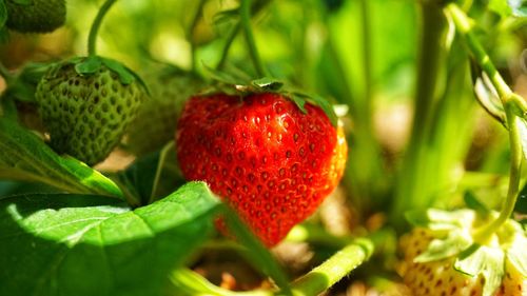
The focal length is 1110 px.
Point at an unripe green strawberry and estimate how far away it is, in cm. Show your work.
Position in the image: (86, 110)
Endpoints: (36, 97), (131, 121)
Apparent size = sqrt((131 - 36)^2 + (121 - 97)^2) = 98 px
True size: about 2.0 cm
Depth = focal length * true size / apparent size = 1110 * 2.0 / 98 = 22.7 cm
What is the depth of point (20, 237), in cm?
19.1
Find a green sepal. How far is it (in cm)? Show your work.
Position in the image: (267, 86)
Endpoints: (207, 73), (334, 111)
Apparent size = sqrt((334 - 207)^2 + (111 - 73)^2) = 133 px
True size: about 2.7 cm
Depth = focal length * true size / apparent size = 1110 * 2.7 / 133 = 22.5 cm
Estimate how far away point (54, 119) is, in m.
0.222
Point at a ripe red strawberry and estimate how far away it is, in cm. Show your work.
Position in the image: (262, 156)
Endpoints: (178, 122), (334, 188)
Apparent size = sqrt((334 - 178)^2 + (188 - 122)^2) = 169 px
True size: about 3.4 cm
Depth = focal length * true size / apparent size = 1110 * 3.4 / 169 = 22.3 cm
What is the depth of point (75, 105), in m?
0.219
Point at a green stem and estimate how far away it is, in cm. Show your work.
Position in the image: (477, 48)
Endpoints: (449, 4), (506, 97)
Apparent size = sqrt((506 - 449)^2 + (97 - 4)^2) = 109 px
True size: about 2.2 cm
Depth = focal length * true size / apparent size = 1110 * 2.2 / 109 = 22.4 cm
